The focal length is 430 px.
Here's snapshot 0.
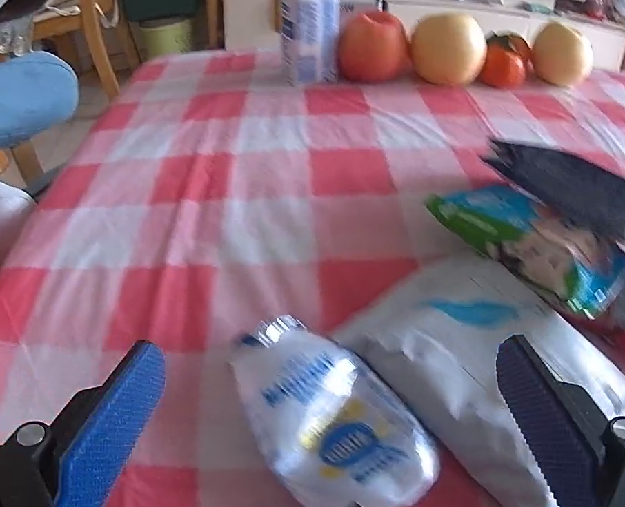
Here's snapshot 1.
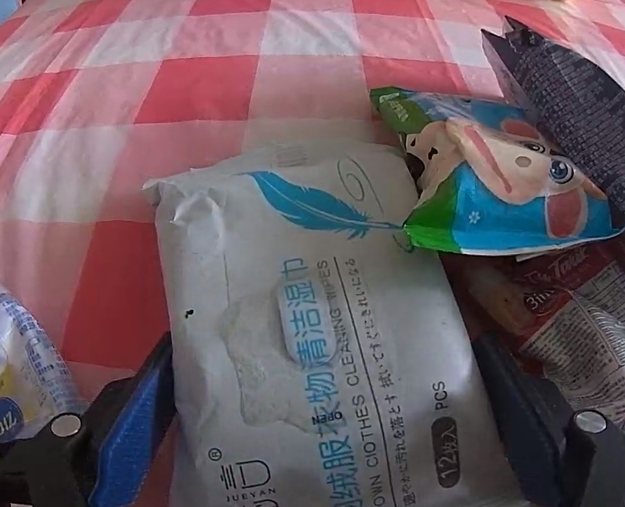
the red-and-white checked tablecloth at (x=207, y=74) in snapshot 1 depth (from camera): 20.4 centimeters.
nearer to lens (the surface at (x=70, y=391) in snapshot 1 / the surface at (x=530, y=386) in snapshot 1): The surface at (x=530, y=386) in snapshot 1.
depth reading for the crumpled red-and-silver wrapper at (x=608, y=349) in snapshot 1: 9.8 centimeters.
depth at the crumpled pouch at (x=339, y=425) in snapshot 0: 15.3 centimeters.
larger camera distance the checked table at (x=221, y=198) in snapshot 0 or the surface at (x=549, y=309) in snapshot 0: The checked table at (x=221, y=198) in snapshot 0.
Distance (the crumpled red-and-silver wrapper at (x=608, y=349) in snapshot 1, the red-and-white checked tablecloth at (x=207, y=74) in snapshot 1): 21.3 centimeters.
